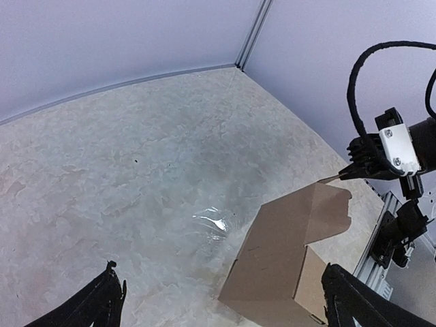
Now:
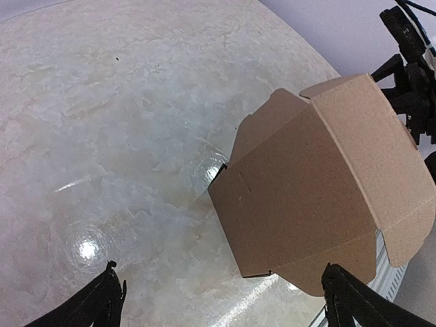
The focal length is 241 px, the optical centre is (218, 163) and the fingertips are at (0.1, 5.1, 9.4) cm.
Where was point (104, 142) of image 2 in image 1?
[138, 235]
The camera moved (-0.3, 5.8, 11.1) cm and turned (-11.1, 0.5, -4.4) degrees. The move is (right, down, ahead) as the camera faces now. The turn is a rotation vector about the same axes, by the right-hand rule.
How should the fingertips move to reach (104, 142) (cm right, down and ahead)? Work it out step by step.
In image 1: (138, 235)
Lens distortion: too large to triangulate
Depth by eye ≈ 25.8 cm
Right of the camera ≈ -13.3 cm
Down from the camera ≈ -2.5 cm
From the fingertips = (right, down, depth) - fingertips = (-13.3, -2.5, 25.8) - (0.1, 5.1, 9.4) = (-13.4, -7.6, 16.4) cm
Between the fingers? no
